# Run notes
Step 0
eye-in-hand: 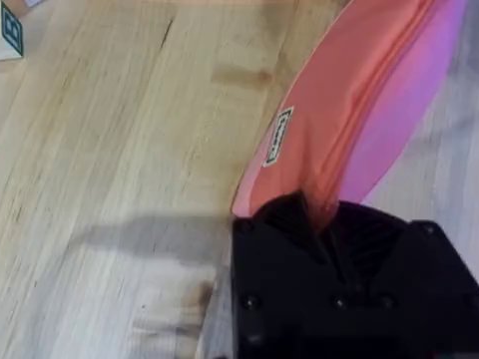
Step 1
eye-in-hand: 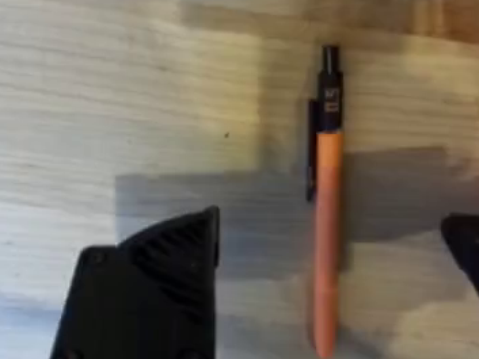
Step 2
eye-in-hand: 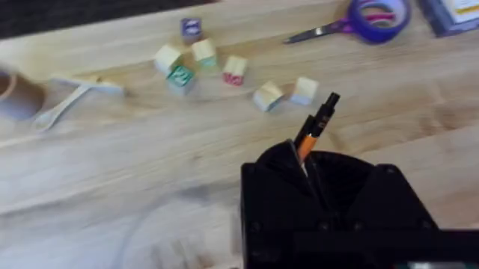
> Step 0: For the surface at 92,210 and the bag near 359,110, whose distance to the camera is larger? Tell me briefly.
The surface at 92,210.
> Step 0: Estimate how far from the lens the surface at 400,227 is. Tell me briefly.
151 mm.
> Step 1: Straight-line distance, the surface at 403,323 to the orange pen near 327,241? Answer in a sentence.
It's about 63 mm.
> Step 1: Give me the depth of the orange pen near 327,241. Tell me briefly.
Approximately 219 mm.
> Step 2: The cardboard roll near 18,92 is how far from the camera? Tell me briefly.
About 366 mm.
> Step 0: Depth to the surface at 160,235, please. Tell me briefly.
Roughly 253 mm from the viewpoint.
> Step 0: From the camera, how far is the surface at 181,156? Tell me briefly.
267 mm from the camera.
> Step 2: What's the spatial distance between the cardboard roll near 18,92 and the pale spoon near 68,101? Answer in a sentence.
It comes to 61 mm.
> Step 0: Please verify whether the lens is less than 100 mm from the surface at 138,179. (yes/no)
no
